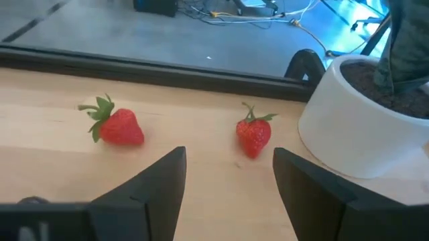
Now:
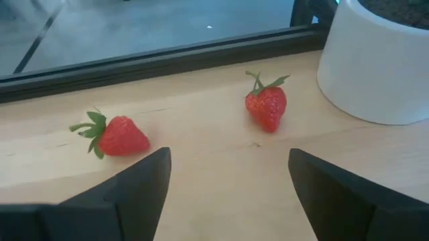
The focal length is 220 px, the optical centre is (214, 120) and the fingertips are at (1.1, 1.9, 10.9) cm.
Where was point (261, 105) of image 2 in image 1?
[250, 132]
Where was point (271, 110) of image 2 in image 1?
[257, 139]
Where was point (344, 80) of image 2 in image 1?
[319, 130]
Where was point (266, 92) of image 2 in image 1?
[256, 123]
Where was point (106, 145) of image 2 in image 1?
[107, 130]
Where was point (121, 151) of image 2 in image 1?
[118, 140]
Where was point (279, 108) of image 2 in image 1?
[263, 139]
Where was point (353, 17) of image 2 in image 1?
[335, 83]
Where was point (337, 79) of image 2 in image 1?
[314, 128]
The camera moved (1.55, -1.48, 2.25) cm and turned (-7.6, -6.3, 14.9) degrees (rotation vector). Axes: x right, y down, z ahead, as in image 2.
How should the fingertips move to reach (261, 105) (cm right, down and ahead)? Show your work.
In image 1: (250, 132)
Lens distortion: small
With the camera's turn undone = (250, 132) rotated by (7.6, 6.3, -14.9) degrees = (273, 90)
Disparity in y = 90 − 105 = -15 px
Pixels from centre = 90 − 120 = -30 px
Depth = (focal length × move down − pixels from centre × move ahead) ÷ disparity = (220 × (-1.48) − (-30) × 2.25) ÷ (-15) = (-325.6 − (-67.5)) ÷ (-15) = -258.1 ÷ (-15) = 17.2 cm
Right of the camera = (x − centre x) × depth ÷ focal length = (261 − 214) × 17.2 ÷ 220 = 3.7 cm
Down from the camera = (y − centre y) × depth ÷ focal length = (105 − 120) × 17.2 ÷ 220 = -1.2 cm
From the fingertips = (right, down, depth) − fingertips = (3.7, -1.2, 17.2) − (1.1, 1.9, 10.9) = (2.6, -3.1, 6.3) cm
Between the fingers? no
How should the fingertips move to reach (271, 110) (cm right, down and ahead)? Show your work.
In image 1: (257, 139)
Lens distortion: small, but the parallax is too slight for a reliable depth
Estimated depth ≈ 16.6 cm
Right of the camera = (x − centre x) × depth ÷ focal length = (271 − 214) × 16.6 ÷ 220 = 4.3 cm
Down from the camera = (y − centre y) × depth ÷ focal length = (110 − 120) × 16.6 ÷ 220 = -0.8 cm
From the fingertips = (right, down, depth) − fingertips = (4.3, -0.8, 16.6) − (1.1, 1.9, 10.9) = (3.2, -2.7, 5.7) cm
Between the fingers? no
